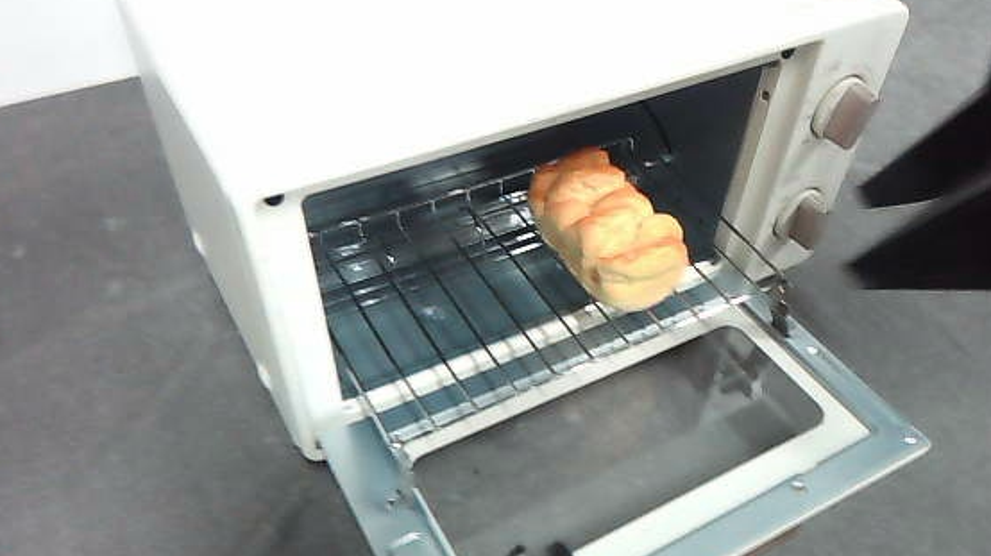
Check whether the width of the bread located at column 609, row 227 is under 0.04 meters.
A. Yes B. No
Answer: B.
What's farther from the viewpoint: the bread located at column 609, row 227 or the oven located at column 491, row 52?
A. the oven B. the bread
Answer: B.
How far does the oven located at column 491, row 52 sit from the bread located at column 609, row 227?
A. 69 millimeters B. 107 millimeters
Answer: B.
